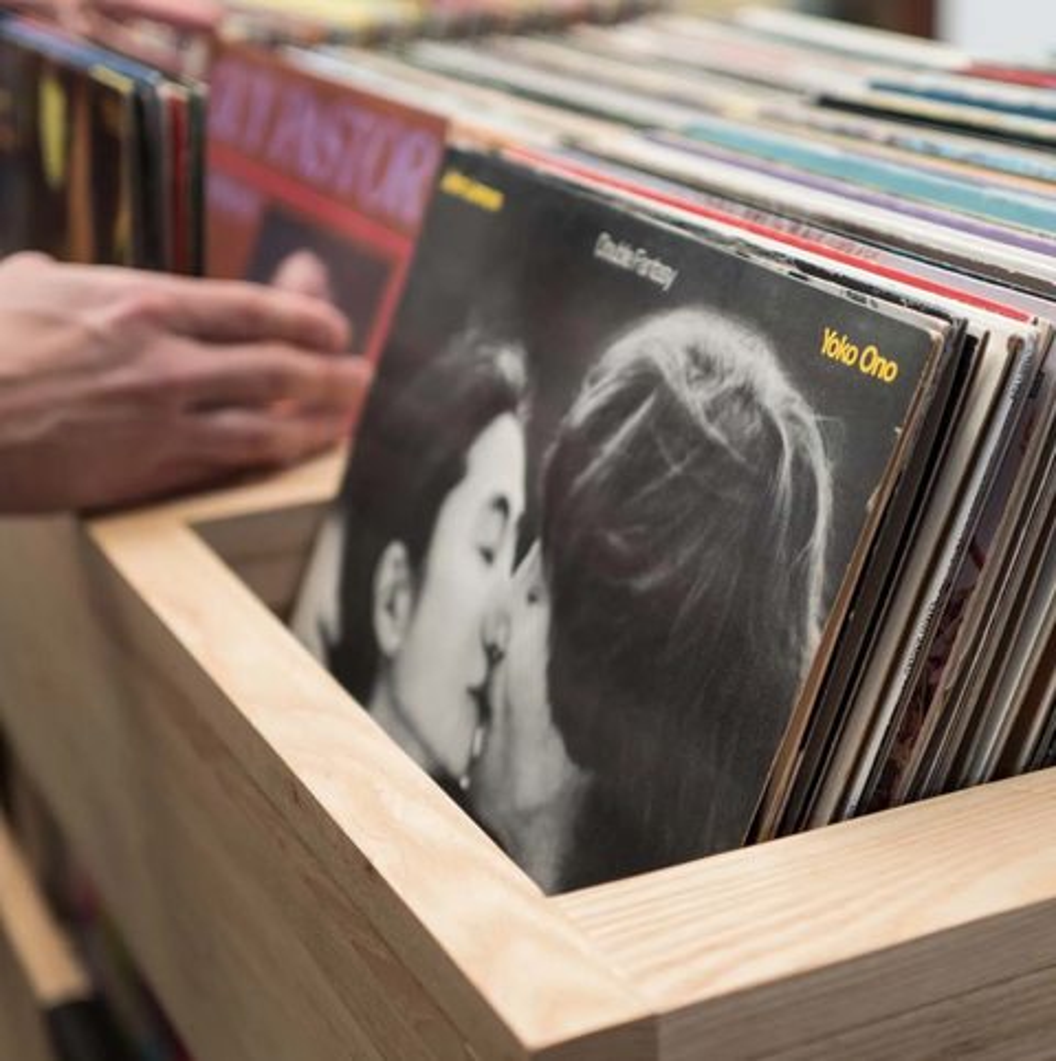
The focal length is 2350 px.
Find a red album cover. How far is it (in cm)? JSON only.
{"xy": [317, 186], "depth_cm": 144.7}
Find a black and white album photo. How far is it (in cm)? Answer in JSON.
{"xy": [599, 520], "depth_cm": 109.1}
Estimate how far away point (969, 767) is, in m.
1.022
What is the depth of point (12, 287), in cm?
130.3
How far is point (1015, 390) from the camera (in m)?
0.956
